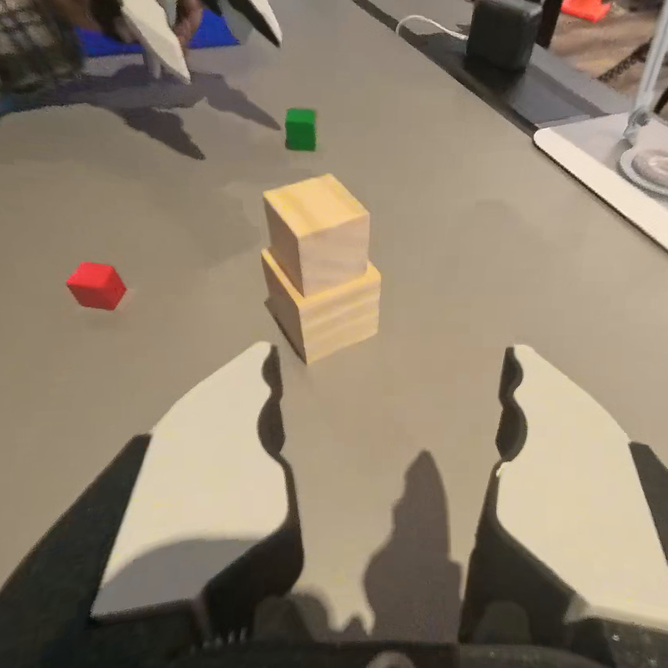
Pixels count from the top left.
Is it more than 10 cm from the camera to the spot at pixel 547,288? Yes
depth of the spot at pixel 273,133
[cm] 45.4 cm
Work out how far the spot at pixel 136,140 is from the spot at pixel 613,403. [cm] 45.0 cm
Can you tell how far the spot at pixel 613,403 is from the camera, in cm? 24.0 cm
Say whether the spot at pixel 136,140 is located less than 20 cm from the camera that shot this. No
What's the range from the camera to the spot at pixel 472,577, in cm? 18.3 cm
